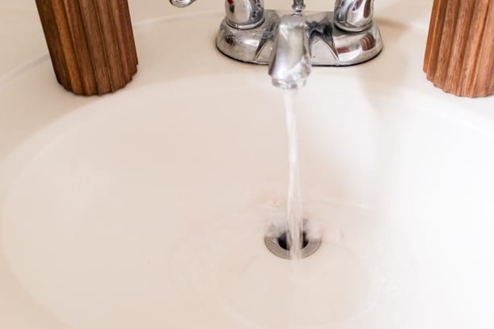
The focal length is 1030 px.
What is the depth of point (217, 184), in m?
0.971
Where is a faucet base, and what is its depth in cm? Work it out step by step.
Position in the image: (318, 36)
Endpoints: (216, 40), (381, 43)
Apparent size = √((381 - 216)² + (43 - 40)²) = 165 px
True size ≈ 15.2 cm
Depth = focal length · true size / apparent size = 1030 · 15.2 / 165 = 94.9 cm
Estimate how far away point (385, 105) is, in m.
0.928
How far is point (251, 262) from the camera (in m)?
0.936
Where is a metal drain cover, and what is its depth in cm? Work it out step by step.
Position in the image: (286, 253)
Endpoints: (265, 243), (318, 247)
Apparent size = √((318 - 265)² + (247 - 243)²) = 53 px
True size ≈ 5.0 cm
Depth = focal length · true size / apparent size = 1030 · 5.0 / 53 = 97.2 cm
